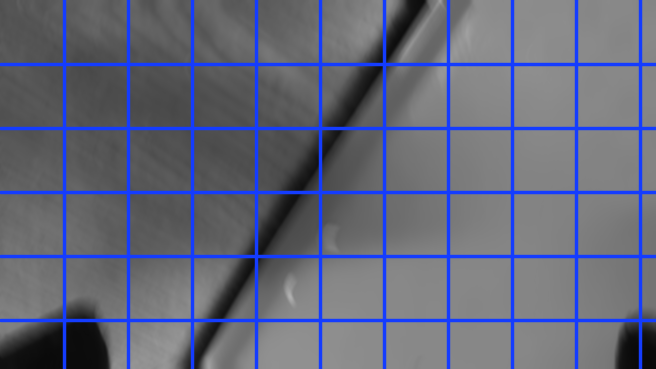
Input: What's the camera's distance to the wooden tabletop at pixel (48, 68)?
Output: 7.2 inches.
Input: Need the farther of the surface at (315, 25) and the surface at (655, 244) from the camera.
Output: The surface at (655, 244).
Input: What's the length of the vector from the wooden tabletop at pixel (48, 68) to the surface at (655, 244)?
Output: 9.6 inches.
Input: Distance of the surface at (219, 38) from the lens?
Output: 7.2 inches.
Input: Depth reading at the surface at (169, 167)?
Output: 7.7 inches.
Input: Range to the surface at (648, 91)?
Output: 7.8 inches.
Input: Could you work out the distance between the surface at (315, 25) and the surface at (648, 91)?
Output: 5.1 inches.
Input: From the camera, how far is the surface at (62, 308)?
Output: 8.3 inches.
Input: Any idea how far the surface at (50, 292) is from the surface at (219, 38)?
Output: 4.5 inches.
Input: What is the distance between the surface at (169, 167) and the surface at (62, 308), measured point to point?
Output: 2.7 inches.
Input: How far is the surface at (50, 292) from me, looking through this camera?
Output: 8.2 inches.
